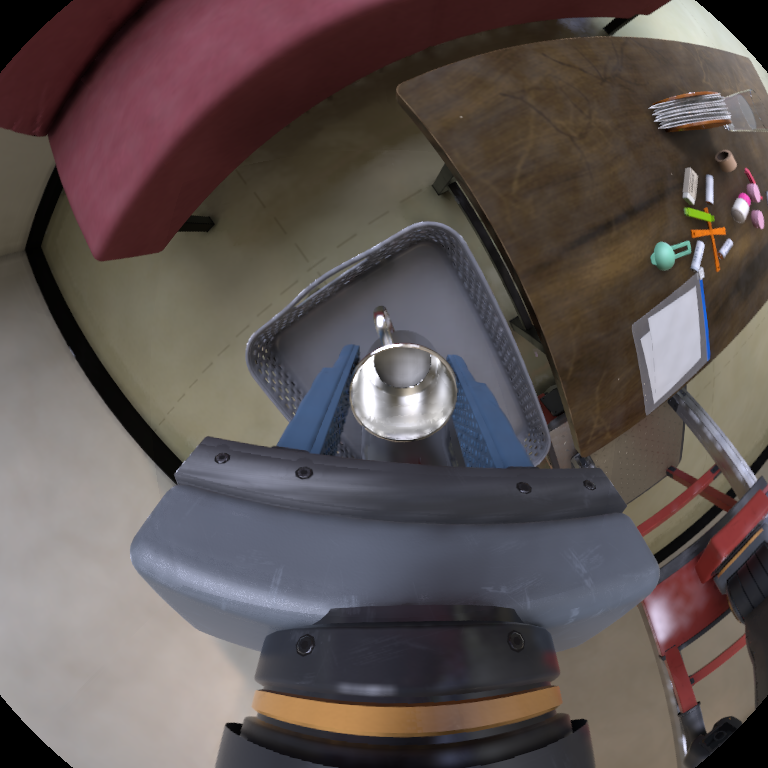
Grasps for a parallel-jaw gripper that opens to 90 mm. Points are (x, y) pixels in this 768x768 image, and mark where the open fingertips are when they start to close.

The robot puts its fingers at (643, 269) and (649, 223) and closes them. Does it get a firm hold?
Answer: No

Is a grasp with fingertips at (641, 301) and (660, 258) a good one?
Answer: No

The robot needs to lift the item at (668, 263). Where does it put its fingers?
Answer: [[658, 275], [663, 236]]

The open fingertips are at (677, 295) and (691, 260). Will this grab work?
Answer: No

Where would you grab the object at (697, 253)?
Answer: [[688, 274], [700, 238]]

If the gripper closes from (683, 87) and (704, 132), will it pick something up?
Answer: Yes

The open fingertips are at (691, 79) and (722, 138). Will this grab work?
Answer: Yes

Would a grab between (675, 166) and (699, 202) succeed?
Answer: Yes

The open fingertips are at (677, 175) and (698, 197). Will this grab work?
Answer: Yes

